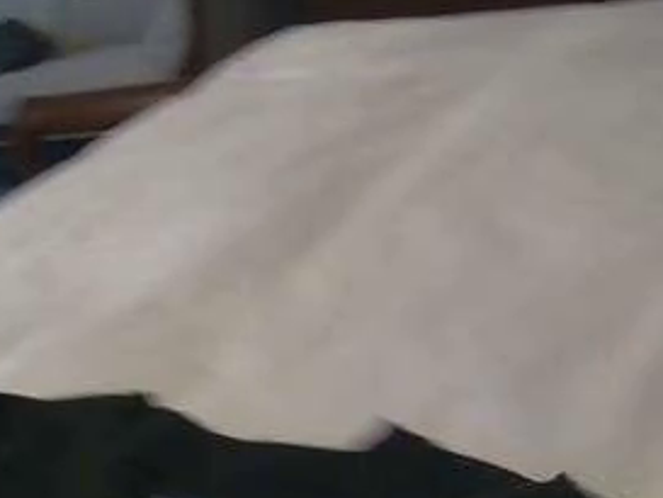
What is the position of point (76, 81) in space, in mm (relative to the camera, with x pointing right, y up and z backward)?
(-832, 537, -3259)

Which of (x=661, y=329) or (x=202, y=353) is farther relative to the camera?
(x=202, y=353)

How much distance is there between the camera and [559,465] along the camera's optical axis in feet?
1.335

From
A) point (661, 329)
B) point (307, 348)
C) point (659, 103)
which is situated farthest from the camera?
point (659, 103)

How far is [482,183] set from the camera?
748 mm

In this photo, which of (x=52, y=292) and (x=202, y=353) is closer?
(x=202, y=353)

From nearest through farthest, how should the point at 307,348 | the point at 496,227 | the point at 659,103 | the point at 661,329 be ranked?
1. the point at 661,329
2. the point at 307,348
3. the point at 496,227
4. the point at 659,103

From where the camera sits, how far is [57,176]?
1076 mm

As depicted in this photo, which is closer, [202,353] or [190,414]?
[190,414]

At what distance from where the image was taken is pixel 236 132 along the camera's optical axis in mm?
1051

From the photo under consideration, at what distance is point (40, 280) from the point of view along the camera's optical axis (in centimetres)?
75.6

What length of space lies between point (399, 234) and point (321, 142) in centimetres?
24.7

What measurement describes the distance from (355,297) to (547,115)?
14.21 inches

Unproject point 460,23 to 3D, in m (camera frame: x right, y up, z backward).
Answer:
(0.180, 0.310, -1.369)

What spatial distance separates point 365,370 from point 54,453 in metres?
0.166

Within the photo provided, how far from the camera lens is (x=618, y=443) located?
41.0 centimetres

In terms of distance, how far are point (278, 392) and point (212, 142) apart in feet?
1.851

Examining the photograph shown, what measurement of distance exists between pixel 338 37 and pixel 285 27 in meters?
1.949

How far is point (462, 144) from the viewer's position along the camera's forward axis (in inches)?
33.25

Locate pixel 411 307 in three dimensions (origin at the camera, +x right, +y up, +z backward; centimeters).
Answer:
(4.8, -3.6, -57.1)

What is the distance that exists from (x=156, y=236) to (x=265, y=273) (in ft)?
0.486

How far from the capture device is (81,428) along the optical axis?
0.491 meters

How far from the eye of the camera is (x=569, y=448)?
0.416 m
